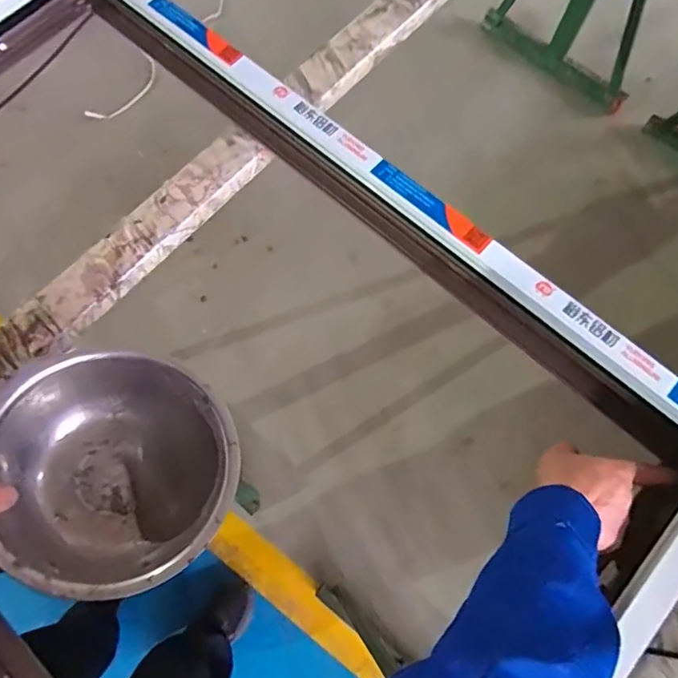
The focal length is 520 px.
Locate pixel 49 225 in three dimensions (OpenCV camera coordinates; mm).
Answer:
(-930, -363, 1651)

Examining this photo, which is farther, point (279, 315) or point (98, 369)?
point (279, 315)

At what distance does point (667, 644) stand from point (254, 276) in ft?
4.034

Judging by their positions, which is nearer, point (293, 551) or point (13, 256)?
point (293, 551)

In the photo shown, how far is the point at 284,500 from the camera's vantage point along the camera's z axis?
1.293 meters

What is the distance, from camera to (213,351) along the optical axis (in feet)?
4.671

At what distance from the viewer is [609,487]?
0.492 meters

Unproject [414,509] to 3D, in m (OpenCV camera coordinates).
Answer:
(0.181, 0.409, 1.255)

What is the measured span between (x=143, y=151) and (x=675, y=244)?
169.6 cm

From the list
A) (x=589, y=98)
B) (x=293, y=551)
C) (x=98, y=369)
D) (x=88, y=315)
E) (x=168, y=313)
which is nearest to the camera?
(x=98, y=369)

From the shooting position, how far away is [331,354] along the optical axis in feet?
4.665

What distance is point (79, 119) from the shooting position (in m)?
1.617

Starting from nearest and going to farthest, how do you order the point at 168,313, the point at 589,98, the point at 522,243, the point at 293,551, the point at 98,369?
the point at 98,369 → the point at 293,551 → the point at 168,313 → the point at 522,243 → the point at 589,98

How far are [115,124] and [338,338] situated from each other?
102.7 cm

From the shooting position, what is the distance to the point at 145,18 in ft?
2.254

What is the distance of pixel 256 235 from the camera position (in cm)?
150.5

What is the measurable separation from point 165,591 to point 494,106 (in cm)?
185.3

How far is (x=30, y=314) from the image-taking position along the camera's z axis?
0.606 metres

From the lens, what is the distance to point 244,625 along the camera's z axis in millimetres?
1176

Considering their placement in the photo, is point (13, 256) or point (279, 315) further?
point (13, 256)

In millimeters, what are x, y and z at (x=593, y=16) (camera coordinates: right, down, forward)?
(749, -951, 1571)

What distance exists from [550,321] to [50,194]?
5.382 ft

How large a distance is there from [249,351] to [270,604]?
0.633m
